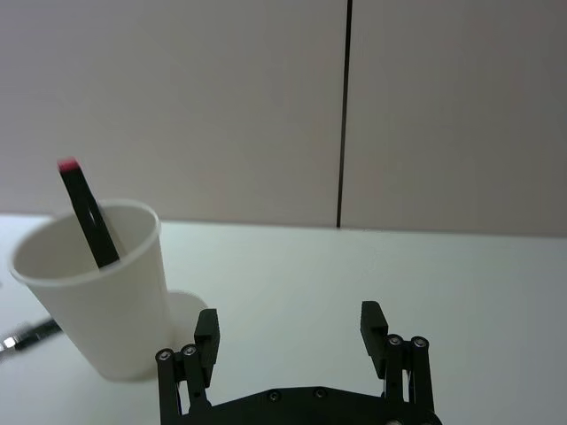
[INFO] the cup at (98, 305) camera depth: 217 millimetres.
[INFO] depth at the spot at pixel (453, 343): 305 millimetres.
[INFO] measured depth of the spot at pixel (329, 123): 352 millimetres.
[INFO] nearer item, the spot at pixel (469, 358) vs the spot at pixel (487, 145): The spot at pixel (469, 358).
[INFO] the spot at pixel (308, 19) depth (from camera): 304 millimetres.
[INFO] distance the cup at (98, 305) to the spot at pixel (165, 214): 235 millimetres.
